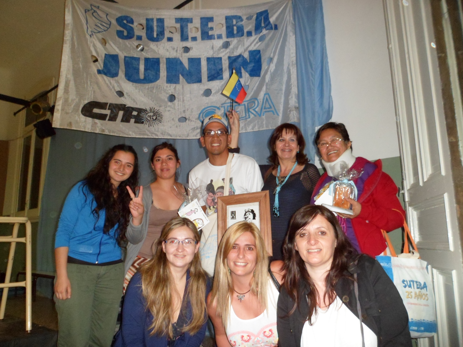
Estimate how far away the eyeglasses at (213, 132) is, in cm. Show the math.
Endpoints: (203, 134), (227, 132)
Physical span: about 14.5 cm
Apparent span = sqrt((227 - 203)^2 + (134 - 132)^2) = 24 px
Focal length: about 350 px
Distance from the camera = focal length * physical span / apparent span = 350 * 14.5 / 24 = 211.5 cm
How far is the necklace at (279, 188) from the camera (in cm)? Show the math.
Endpoints: (296, 161), (276, 216)
Physical span: about 36.1 cm
Apparent span = sqrt((296 - 276)^2 + (216 - 161)^2) = 59 px
Distance from the camera = focal length * physical span / apparent span = 350 * 36.1 / 59 = 214.2 cm
